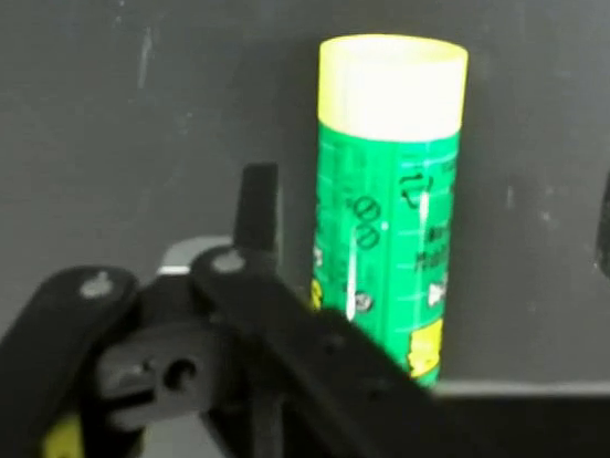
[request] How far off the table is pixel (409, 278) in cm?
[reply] 3.2 cm
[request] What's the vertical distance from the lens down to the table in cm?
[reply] 18.4 cm
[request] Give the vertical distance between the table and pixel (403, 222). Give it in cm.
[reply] 3.2 cm
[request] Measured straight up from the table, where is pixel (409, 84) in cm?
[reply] 3.0 cm
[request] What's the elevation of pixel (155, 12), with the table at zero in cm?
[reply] 0.0 cm
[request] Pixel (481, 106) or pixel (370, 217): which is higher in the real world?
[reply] pixel (370, 217)
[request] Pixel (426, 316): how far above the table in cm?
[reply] 3.0 cm
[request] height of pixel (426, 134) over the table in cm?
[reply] 3.0 cm
